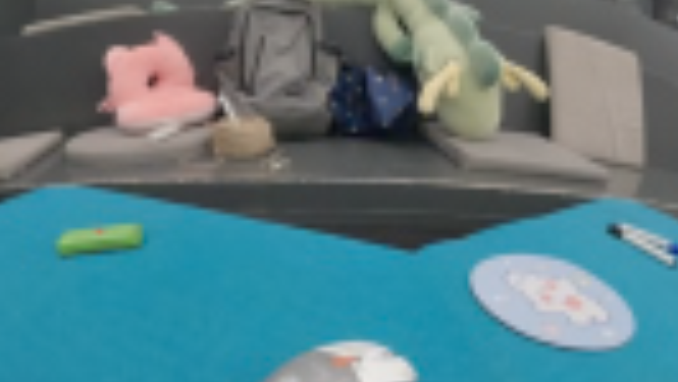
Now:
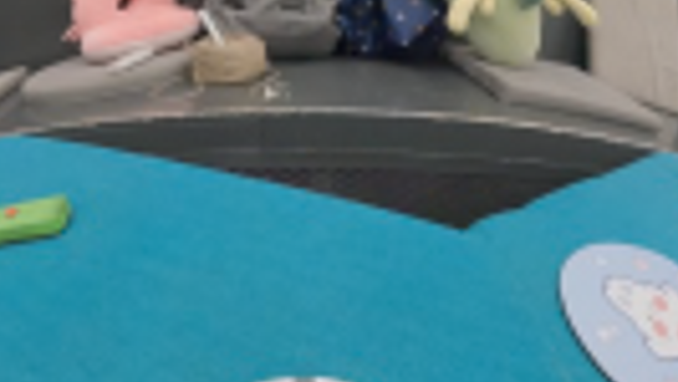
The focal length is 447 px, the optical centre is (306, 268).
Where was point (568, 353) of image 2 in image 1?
[470, 308]
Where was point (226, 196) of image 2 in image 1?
[251, 230]
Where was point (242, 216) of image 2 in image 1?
[262, 241]
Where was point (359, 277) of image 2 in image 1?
[338, 272]
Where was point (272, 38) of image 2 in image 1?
[277, 120]
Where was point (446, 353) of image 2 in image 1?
[388, 305]
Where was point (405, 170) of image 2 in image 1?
[381, 225]
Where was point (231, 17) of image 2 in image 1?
[244, 102]
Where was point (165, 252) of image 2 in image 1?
[214, 258]
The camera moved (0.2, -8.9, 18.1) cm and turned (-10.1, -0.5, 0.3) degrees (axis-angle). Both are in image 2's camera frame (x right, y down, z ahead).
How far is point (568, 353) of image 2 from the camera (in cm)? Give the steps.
Match in image 1: (470, 308)
Lens distortion: too large to triangulate
Depth ~ 24.1 cm
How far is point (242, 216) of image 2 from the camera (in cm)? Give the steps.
Match in image 1: (262, 241)
Lens distortion: small
Corrected for the turn = (262, 241) rotated by (10.1, 0.5, -0.3) degrees = (264, 161)
Parallax in y = 161 - 216 = -55 px
Pixels from centre = 161 - 268 = -107 px
Depth = (focal length * move down - pixels from centre * move ahead) / parallax = (447 * (-8.9) - (-107) * 18.1) / (-55) = (-3978.3 - (-1936.7)) / (-55) = -2041.6 / (-55) = 37.1 cm
